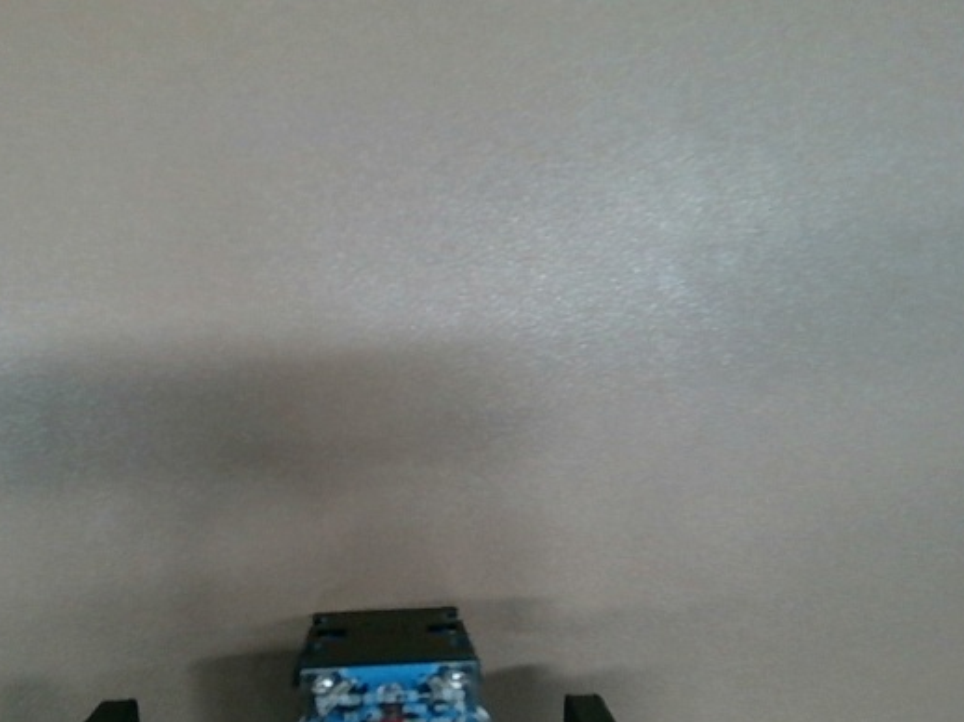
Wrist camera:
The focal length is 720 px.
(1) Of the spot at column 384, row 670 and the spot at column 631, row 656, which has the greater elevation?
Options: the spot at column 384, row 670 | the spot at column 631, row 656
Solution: the spot at column 384, row 670
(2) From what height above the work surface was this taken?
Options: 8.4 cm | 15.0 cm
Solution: 15.0 cm
